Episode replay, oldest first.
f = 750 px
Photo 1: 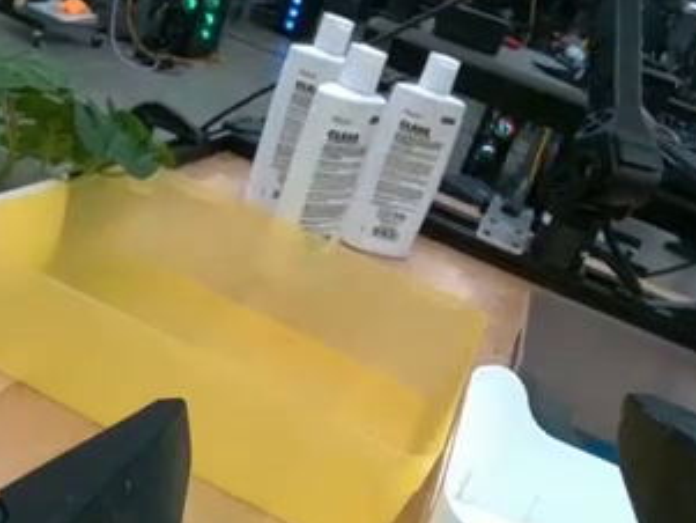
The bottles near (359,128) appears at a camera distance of 20.8in.
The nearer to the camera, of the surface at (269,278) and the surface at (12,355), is the surface at (12,355).
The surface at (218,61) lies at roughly 173.5in from the camera.
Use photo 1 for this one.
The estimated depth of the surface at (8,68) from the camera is 14.7in.
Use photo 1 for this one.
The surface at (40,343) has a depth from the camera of 13.6in.
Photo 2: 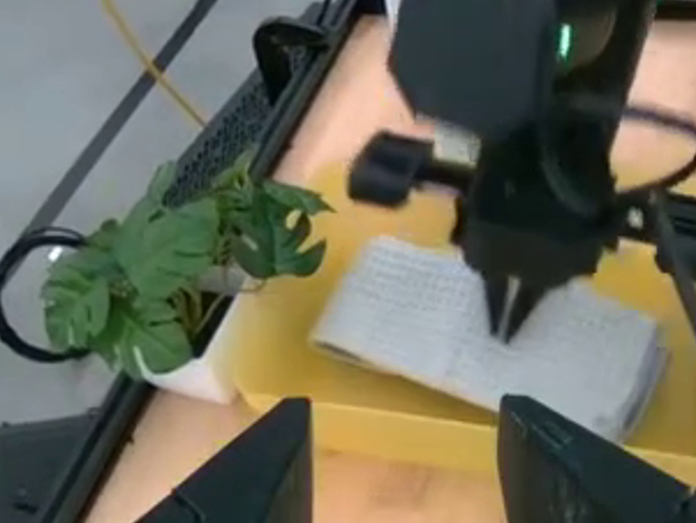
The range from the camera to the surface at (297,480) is 3.3in.
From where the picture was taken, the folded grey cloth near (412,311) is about 16.8in away.
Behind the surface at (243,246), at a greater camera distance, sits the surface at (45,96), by 76.0in.
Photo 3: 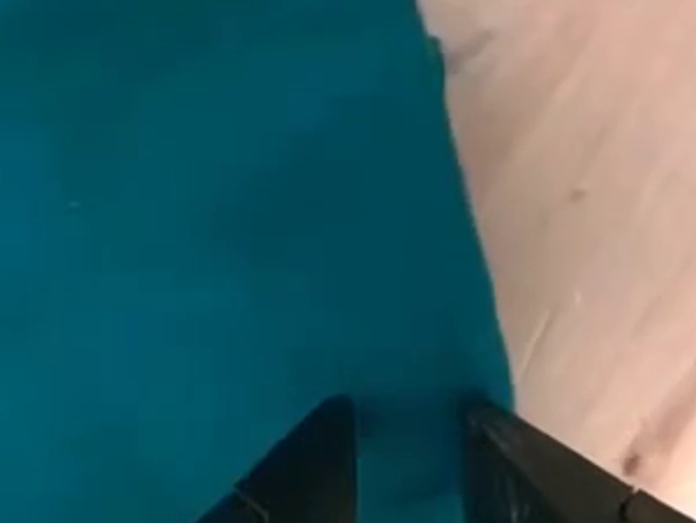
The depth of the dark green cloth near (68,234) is 4.9in.
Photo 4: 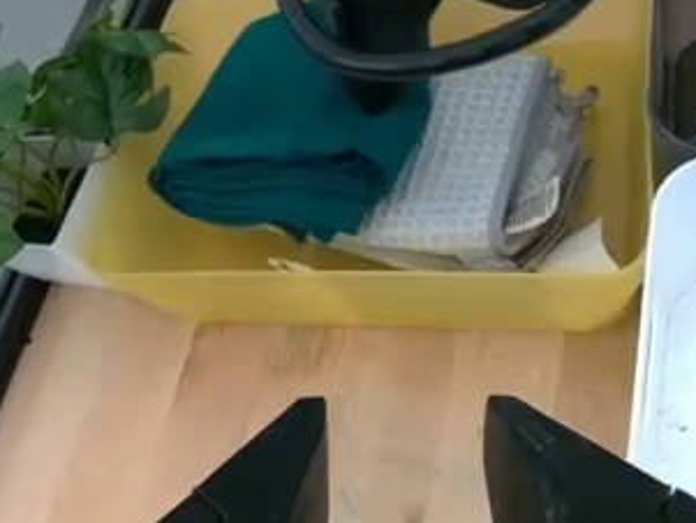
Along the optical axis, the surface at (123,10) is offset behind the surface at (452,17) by 6.1in.
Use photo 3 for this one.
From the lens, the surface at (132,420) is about 5.2in away.
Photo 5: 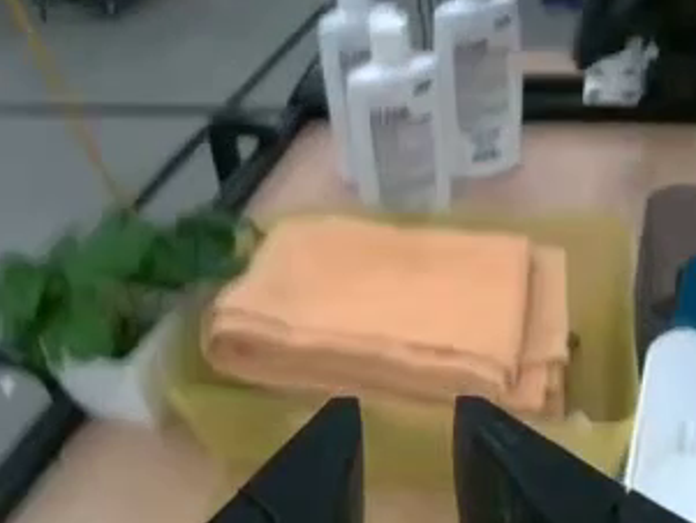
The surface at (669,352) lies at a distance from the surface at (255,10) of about 149.7in.
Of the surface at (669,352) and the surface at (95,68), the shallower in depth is the surface at (669,352).
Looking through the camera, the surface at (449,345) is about 15.0in away.
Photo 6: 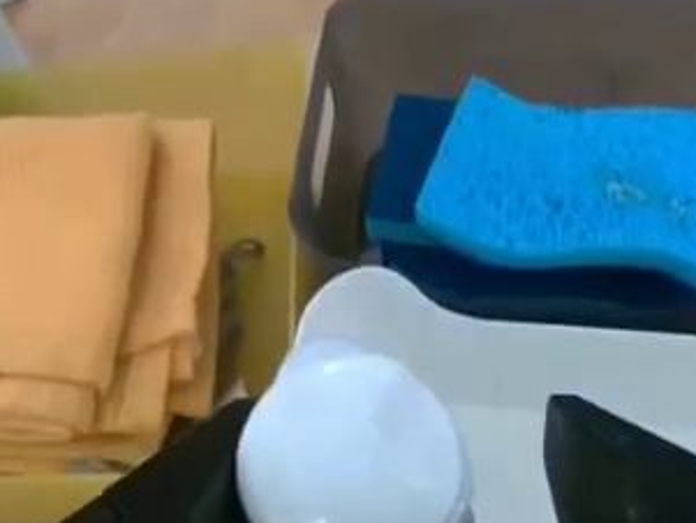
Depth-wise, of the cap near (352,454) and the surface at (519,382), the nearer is the cap near (352,454).
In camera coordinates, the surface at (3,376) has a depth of 8.5in.
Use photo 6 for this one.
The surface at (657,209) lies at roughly 9.1in from the camera.
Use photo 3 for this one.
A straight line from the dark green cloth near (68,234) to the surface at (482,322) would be 2.8in long.
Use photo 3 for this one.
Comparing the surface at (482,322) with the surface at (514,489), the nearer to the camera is the surface at (514,489).
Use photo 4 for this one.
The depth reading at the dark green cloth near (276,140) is 13.0in.
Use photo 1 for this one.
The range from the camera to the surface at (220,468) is 13.3in.
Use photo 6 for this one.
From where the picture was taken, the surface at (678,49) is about 11.9in away.
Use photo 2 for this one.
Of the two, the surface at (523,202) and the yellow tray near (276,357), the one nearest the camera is the surface at (523,202).
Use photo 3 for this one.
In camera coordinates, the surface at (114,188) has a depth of 4.8in.
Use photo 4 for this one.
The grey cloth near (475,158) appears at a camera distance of 12.8in.
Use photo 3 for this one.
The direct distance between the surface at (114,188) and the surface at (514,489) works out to 3.1in.
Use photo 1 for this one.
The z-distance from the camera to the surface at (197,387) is 12.7in.
